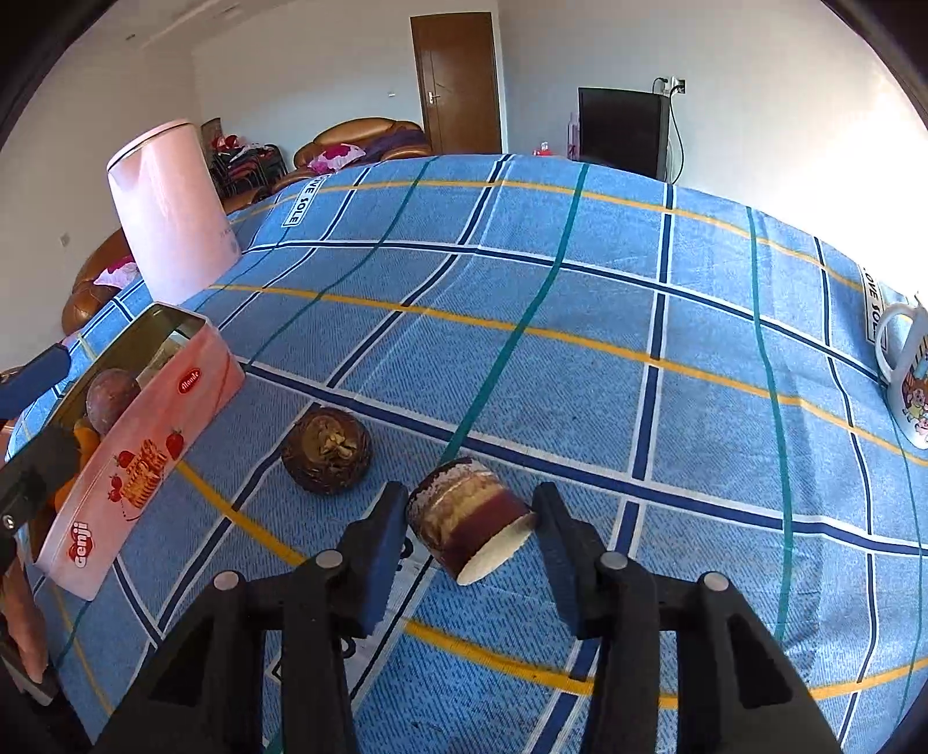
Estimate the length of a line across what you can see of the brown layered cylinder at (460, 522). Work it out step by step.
Physical size ≈ 3.1 cm
Edges: (429, 551), (504, 484)
Size in pixels = √((504 - 429)² + (551 - 484)²) = 101 px
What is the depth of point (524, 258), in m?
0.245
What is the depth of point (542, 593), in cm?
10.8
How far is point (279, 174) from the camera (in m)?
2.943
